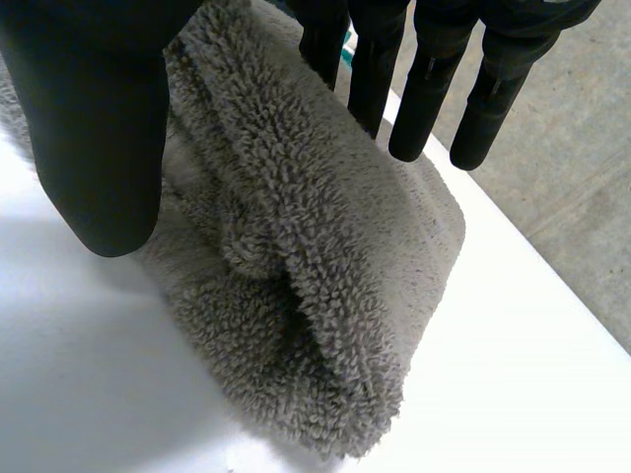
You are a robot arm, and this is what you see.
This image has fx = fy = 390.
Okay, the point at (x=558, y=130) versus the point at (x=498, y=366): which one's closer to the camera?
=> point at (x=498, y=366)
Find which of the point at (x=514, y=290) and the point at (x=608, y=277) lies farther from the camera.
=> point at (x=608, y=277)
How far is the point at (x=549, y=306) from where the picture was taken? I need it in cm. A rough figure will do. Number only.
=> 40
What depth would a depth sensor at the camera report for the point at (x=618, y=298)? I need it in cm. A rough figure will do. Number only.
=> 53
Please tell me the depth of the point at (x=604, y=410) as seen from the camera. I need it in cm. A rough figure will do. Number only.
=> 29
What's the spatial distance between the point at (x=498, y=366) and the point at (x=549, y=306)? I need it in cm. A rough figure will do. Number only.
=> 22
